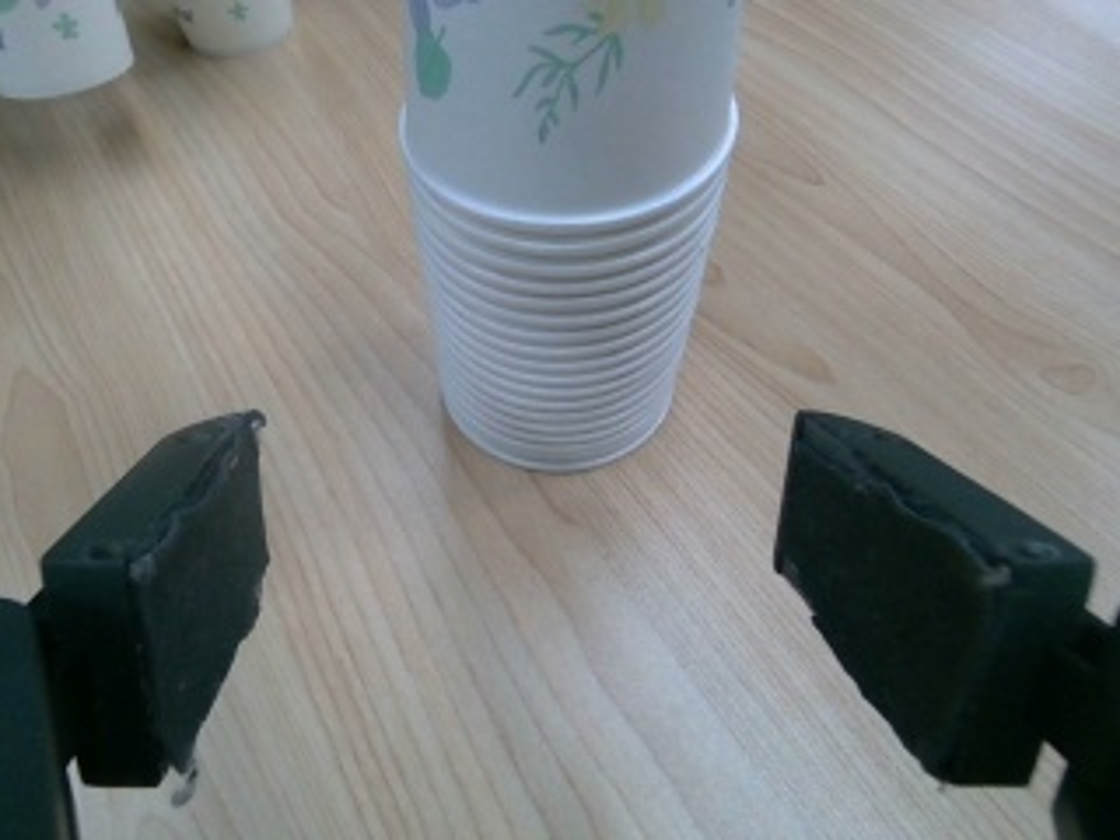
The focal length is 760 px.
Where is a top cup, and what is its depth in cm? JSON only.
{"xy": [568, 92], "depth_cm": 12.7}
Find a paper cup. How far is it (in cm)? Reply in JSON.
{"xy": [50, 47], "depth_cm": 26.9}
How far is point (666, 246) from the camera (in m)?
0.157
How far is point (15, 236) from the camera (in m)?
0.304
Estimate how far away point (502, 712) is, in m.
0.187
